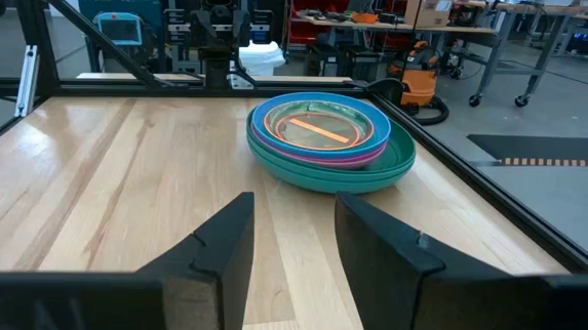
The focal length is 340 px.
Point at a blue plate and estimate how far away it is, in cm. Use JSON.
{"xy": [377, 116], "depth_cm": 49.4}
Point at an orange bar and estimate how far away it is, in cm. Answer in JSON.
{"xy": [295, 121], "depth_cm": 51.5}
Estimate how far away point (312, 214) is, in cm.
41.1
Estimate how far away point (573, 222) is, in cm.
178.0
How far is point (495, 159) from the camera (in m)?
2.349
